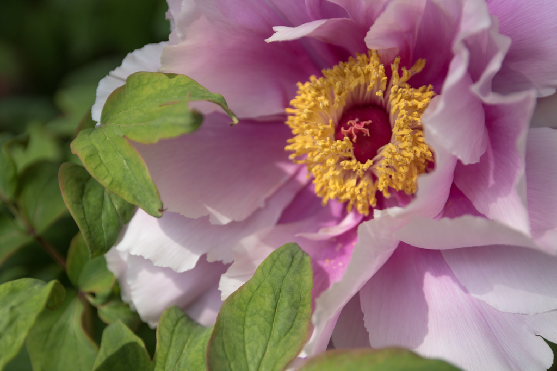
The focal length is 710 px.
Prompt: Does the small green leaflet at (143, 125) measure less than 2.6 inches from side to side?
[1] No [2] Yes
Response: 2

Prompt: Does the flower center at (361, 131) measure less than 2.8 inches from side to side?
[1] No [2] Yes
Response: 2

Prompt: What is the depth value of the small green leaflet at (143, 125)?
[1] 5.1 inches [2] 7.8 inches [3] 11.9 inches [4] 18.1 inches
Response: 2

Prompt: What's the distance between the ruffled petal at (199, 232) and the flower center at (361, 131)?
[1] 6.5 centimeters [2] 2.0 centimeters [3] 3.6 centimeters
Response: 1

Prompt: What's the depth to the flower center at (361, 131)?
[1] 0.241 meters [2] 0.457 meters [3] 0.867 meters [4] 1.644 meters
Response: 1

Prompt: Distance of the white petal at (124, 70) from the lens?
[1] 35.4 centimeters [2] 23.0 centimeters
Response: 2

